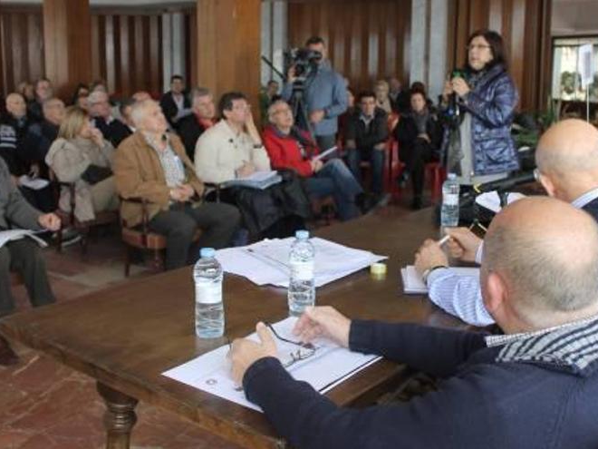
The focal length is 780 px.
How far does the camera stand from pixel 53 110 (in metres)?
6.12

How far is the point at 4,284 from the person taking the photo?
361 cm

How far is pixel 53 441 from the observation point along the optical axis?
113 inches

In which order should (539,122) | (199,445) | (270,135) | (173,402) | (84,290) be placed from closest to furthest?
(173,402) → (199,445) → (84,290) → (270,135) → (539,122)

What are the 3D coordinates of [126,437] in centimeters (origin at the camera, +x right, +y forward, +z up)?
(-46, 209, -57)

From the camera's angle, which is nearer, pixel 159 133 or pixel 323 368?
pixel 323 368

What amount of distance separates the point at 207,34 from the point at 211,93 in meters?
0.49

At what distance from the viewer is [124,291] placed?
7.14 feet

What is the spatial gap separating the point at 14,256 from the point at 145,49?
13566 mm

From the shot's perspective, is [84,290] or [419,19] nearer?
[84,290]

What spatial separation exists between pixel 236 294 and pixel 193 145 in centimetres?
400

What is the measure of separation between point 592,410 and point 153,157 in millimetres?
3876

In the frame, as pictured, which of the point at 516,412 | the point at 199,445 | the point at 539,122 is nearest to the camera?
the point at 516,412

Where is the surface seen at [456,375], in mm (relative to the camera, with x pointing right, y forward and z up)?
(260, 1285, -250)

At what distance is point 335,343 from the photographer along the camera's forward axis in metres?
1.78

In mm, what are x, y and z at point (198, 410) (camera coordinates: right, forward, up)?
(-189, 1485, -351)

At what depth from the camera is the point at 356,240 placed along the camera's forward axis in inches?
110

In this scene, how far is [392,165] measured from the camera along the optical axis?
804cm

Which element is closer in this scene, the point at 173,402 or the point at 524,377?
the point at 524,377

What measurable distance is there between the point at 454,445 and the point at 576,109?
36.7 feet

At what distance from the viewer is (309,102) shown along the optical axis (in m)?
6.78

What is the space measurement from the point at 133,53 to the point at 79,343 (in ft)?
51.1

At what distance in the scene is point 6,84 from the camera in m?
16.8
